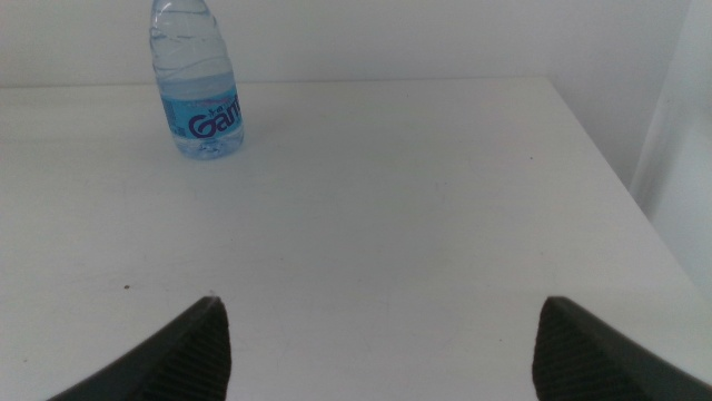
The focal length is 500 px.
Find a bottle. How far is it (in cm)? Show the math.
Location: (191, 61)
Endpoints: (158, 85), (231, 68)
Size in the image = sqrt((231 - 158)^2 + (85 - 68)^2) = 75 px
Physical size ≈ 6.4 cm
Distance from the camera = focal length * physical size / size in the image = 500 * 6.4 / 75 = 42.7 cm
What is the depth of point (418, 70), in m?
0.62
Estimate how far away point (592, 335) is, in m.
0.09
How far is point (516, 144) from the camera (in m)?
0.48
